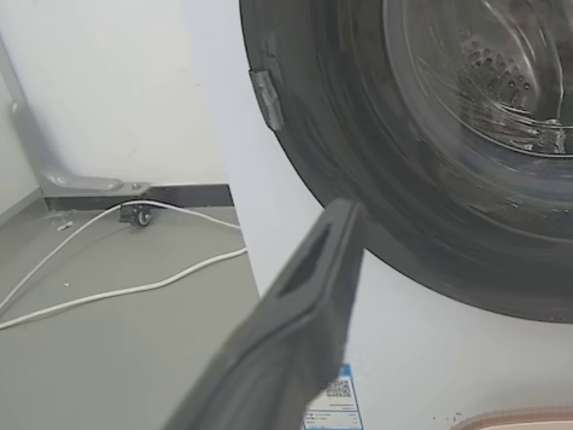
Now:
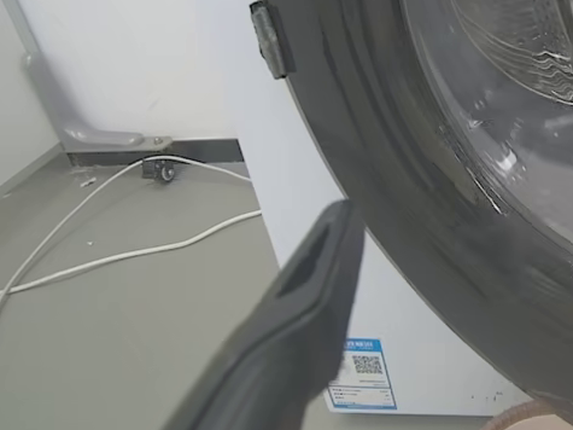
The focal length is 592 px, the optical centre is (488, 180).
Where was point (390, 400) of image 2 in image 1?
[357, 423]
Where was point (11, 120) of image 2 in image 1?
out of view
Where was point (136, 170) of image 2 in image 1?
[114, 215]
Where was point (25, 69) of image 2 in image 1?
[10, 116]
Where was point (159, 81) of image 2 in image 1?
[141, 129]
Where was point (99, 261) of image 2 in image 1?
[77, 301]
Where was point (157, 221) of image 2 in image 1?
[134, 263]
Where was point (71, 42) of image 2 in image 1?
[57, 92]
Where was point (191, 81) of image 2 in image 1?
[171, 129]
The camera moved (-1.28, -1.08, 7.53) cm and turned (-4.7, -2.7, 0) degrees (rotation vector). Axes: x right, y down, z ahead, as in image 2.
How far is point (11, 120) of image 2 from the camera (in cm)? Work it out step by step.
Same point in image 1: out of view, so can't triangulate
Estimated depth ≈ 105.1 cm
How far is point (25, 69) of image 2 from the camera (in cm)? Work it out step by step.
Same point in image 1: (10, 116)
Lens distortion: too large to triangulate
Estimated depth ≈ 108.0 cm
